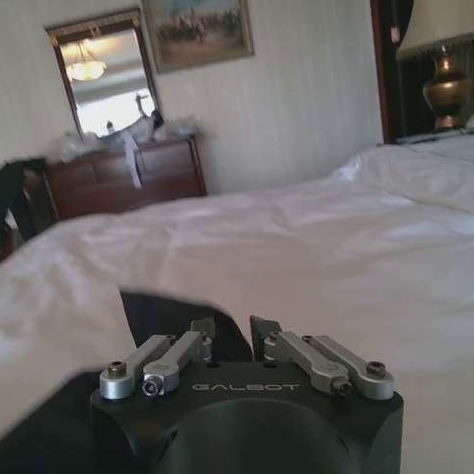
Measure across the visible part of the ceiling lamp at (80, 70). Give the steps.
Physical size ~ 24.2 cm
Edges: (73, 79), (94, 56)
Size in the image = sqrt((94 - 73)**2 + (79 - 56)**2) = 31 px
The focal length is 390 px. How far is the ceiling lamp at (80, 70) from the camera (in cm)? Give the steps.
Distance = focal length * physical size / size in the image = 390 * 24.2 / 31 = 304.5 cm
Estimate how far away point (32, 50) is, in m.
3.046
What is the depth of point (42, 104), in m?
3.147
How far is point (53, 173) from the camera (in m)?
2.841
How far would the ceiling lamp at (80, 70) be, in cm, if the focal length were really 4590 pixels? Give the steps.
Distance = focal length * physical size / size in the image = 4590 * 24.2 / 31 = 3583.2 cm
